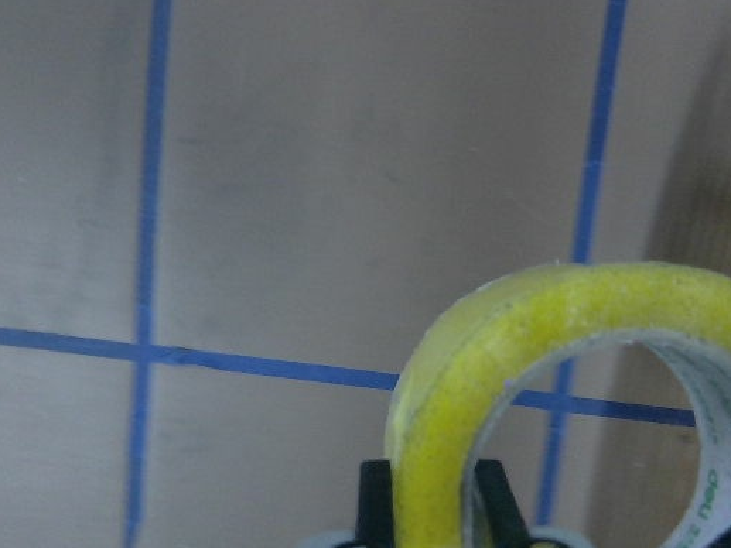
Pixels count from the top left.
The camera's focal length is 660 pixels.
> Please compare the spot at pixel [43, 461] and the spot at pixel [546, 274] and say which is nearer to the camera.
spot at pixel [546, 274]
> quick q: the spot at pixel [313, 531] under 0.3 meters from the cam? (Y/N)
N.
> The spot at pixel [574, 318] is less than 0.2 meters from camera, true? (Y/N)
Y.
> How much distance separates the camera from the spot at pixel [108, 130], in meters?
0.355
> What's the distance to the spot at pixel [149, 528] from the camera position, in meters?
0.392
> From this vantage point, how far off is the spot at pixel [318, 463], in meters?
0.384
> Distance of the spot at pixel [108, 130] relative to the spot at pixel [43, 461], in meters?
0.194
